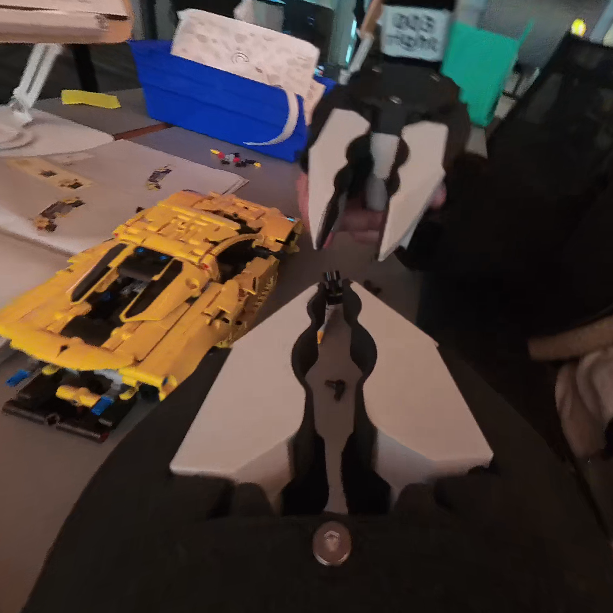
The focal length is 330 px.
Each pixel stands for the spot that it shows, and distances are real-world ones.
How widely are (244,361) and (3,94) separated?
295.8 centimetres

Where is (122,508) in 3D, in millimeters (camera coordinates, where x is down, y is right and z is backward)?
(36, -32, -60)

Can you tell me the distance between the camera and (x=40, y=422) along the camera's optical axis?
7.51 inches

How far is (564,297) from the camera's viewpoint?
0.943 ft

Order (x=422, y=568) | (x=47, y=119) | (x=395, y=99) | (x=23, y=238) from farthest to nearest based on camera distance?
1. (x=47, y=119)
2. (x=23, y=238)
3. (x=395, y=99)
4. (x=422, y=568)

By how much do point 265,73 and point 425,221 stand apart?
0.460 metres

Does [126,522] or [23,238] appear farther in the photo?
[23,238]

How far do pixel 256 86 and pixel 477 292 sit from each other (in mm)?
436

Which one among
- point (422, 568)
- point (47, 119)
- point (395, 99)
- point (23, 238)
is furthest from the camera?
point (47, 119)

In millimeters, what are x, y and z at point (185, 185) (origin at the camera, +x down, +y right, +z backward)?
(-153, -148, -439)

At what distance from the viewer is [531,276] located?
0.315 metres

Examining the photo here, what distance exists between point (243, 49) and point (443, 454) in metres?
0.729

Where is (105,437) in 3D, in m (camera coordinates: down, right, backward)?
(0.073, -0.108, -0.191)

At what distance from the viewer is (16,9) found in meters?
0.350

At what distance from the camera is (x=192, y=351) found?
200 millimetres

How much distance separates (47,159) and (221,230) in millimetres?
288

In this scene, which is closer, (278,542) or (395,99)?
(278,542)

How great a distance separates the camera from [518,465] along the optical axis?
5.9 cm

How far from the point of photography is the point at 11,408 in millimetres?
193

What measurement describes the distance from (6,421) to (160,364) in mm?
96

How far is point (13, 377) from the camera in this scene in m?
0.189

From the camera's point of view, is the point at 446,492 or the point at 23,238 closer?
the point at 446,492

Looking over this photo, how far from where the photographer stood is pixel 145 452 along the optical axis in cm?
7.0
